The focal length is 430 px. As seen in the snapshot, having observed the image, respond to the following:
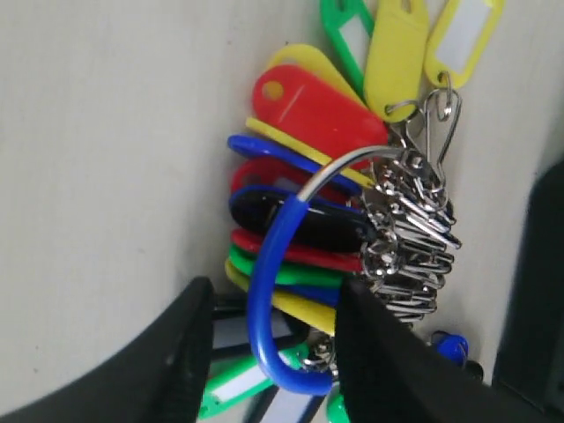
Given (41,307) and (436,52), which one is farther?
(436,52)

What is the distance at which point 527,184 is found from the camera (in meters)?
0.195

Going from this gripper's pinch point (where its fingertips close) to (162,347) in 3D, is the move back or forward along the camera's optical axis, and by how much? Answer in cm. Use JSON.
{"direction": "back", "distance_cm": 4.0}

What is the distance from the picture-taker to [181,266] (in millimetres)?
142

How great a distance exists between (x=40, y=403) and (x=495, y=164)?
181 millimetres

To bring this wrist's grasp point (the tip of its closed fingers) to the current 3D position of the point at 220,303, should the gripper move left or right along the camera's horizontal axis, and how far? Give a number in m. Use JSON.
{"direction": "left", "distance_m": 0.018}

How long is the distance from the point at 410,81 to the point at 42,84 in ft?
0.377

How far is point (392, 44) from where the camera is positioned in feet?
0.486

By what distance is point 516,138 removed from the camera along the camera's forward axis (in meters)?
0.188

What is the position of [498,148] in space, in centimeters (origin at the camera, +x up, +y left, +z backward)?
(1.9, -9.2, -18.5)

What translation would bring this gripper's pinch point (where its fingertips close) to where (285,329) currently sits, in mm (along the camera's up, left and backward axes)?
(-10, -2, -15)

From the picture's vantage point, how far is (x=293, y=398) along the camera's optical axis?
157 mm

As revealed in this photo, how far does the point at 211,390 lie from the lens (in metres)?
0.142

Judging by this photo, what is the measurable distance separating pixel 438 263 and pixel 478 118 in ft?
0.209

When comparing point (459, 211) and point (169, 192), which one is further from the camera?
point (459, 211)

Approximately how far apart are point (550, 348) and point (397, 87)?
13.4 cm

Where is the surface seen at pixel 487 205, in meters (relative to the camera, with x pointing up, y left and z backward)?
(-0.005, -0.089, -0.188)

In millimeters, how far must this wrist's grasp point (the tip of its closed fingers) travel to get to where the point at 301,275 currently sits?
14

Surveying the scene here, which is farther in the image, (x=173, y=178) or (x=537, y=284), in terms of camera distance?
(x=537, y=284)

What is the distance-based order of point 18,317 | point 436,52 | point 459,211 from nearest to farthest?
point 18,317 → point 436,52 → point 459,211

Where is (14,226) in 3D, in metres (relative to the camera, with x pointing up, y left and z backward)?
(-0.009, 0.074, -0.123)

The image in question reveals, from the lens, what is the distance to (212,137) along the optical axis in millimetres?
139

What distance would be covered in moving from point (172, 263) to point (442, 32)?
0.128 meters

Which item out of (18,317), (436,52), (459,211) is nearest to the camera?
(18,317)

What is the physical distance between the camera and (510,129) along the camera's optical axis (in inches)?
7.31

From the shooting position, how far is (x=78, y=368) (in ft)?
0.446

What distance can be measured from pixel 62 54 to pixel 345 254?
101 mm
